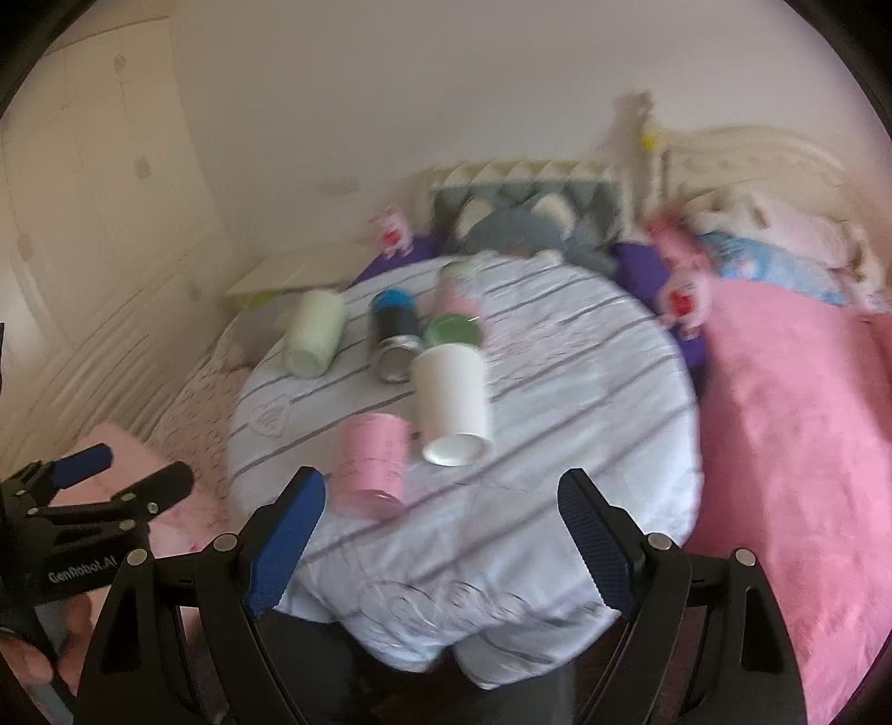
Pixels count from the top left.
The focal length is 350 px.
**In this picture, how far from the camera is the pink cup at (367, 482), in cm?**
23.1 cm.

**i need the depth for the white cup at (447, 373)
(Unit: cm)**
28.5 cm.

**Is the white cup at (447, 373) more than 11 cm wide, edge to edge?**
No.

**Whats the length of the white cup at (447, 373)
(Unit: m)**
0.104 m.

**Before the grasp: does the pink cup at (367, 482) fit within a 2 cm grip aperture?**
No.

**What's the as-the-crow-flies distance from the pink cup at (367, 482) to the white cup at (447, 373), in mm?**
110 mm.

